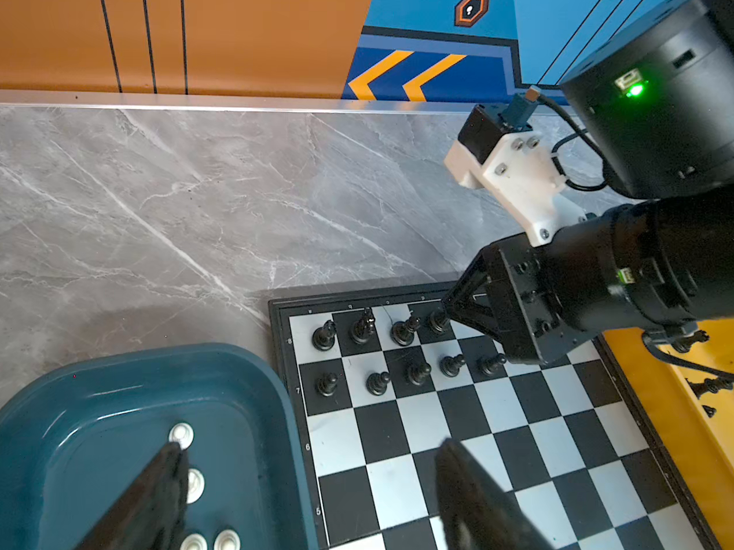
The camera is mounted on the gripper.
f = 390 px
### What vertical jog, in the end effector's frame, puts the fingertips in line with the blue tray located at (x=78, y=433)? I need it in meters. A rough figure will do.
Down by 0.13 m

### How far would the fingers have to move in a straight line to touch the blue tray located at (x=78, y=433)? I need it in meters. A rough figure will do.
About 0.23 m

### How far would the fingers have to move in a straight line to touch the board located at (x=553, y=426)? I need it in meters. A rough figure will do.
About 0.31 m

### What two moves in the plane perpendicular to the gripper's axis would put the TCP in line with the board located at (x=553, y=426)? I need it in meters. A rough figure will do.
Right by 0.20 m and down by 0.18 m

